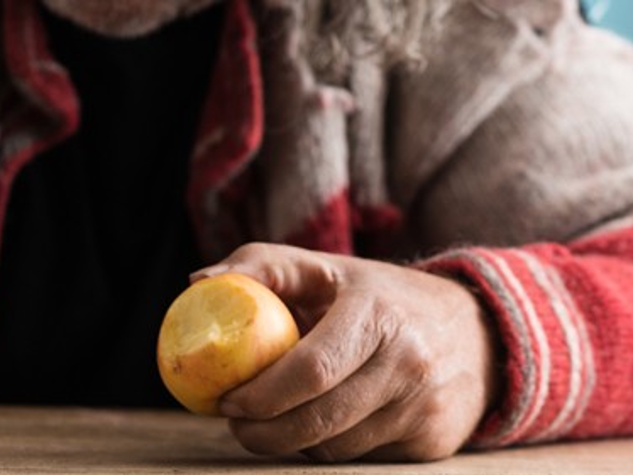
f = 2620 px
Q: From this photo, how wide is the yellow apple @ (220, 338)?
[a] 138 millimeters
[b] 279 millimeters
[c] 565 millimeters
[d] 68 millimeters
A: d
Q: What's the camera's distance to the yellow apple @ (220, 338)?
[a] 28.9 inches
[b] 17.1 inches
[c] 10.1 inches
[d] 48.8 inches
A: d
